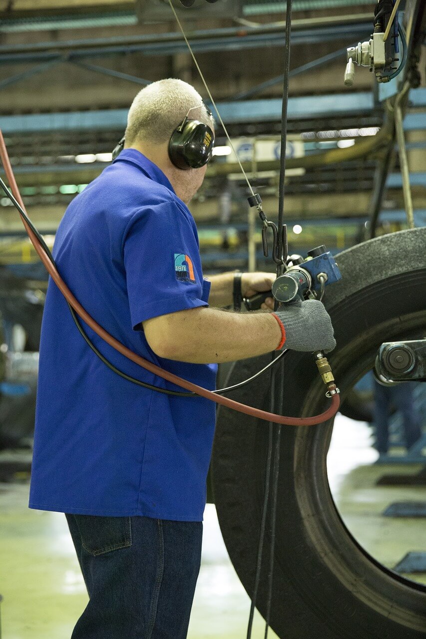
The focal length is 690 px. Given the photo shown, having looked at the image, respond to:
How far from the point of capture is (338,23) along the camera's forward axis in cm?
413

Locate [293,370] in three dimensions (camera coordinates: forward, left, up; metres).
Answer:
(1.69, -0.20, -0.12)

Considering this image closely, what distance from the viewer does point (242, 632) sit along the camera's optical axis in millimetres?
2598

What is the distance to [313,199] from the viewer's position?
8922mm

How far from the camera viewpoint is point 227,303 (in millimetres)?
1984

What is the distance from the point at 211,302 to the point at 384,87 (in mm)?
1250

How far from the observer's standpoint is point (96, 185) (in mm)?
1483

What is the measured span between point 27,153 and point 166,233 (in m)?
7.54

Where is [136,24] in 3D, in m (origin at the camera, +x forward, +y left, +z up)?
(6.82, 0.76, 2.91)

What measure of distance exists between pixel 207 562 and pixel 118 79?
5771mm

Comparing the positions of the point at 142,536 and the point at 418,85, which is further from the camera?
the point at 418,85

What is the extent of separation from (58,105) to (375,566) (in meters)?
7.10

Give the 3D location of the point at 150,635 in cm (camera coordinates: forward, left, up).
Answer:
(135, 12, -62)

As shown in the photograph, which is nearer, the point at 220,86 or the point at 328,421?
the point at 328,421

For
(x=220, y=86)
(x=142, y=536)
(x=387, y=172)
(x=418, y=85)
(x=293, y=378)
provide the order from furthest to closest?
(x=220, y=86) → (x=387, y=172) → (x=418, y=85) → (x=293, y=378) → (x=142, y=536)

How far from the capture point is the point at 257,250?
8461mm

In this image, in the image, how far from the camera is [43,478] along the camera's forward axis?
1.41 metres

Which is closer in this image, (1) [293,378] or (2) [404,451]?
(1) [293,378]

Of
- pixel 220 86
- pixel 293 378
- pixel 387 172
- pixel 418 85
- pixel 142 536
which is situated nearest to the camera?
pixel 142 536

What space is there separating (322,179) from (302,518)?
7420 millimetres

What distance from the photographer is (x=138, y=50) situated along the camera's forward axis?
458cm

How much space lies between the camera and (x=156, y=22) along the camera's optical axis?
3.42m

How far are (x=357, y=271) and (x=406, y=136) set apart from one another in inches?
185
